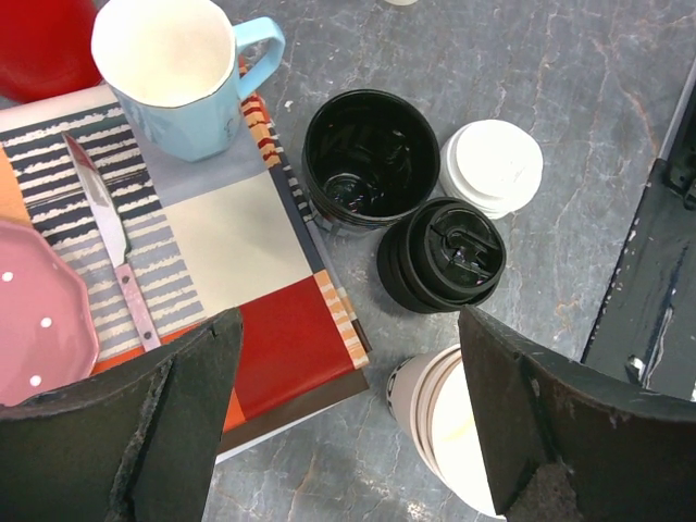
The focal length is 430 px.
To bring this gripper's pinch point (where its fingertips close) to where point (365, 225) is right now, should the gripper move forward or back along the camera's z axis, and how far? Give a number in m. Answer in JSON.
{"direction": "forward", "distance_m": 0.134}

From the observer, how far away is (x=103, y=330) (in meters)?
0.323

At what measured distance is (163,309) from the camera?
333mm

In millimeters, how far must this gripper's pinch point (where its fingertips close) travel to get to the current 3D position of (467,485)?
128

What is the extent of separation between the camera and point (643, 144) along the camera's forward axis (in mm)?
453

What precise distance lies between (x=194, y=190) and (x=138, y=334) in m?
0.122

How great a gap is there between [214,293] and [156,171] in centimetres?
11.2

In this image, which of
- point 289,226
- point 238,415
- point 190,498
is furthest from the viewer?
point 289,226

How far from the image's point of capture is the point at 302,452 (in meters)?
0.336

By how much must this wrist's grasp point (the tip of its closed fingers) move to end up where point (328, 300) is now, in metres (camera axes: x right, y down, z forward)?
(-0.019, 0.013, 0.199)

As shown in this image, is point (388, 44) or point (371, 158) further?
point (388, 44)

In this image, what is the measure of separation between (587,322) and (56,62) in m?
0.496

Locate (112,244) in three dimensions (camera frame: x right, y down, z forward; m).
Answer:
(-0.189, -0.014, 0.332)

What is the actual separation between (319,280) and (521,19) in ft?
1.181

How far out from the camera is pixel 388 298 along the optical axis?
0.371 m

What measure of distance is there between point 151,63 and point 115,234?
138 millimetres

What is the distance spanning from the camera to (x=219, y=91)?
260mm

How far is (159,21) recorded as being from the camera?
0.875 ft

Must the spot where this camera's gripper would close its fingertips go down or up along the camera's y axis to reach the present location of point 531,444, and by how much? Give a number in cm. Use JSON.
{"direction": "down", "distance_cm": 1.9}

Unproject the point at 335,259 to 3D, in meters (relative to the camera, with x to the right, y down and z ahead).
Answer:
(-0.016, -0.003, 0.368)

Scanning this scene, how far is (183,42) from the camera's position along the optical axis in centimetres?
26.7

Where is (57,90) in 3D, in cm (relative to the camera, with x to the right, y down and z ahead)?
(-23.6, -13.6, 33.5)

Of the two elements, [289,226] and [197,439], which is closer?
[197,439]

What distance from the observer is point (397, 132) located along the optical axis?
303 millimetres

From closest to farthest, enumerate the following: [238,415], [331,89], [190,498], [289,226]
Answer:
[190,498]
[238,415]
[289,226]
[331,89]

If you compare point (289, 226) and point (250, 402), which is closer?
point (250, 402)

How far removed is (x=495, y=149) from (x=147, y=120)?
28.0cm
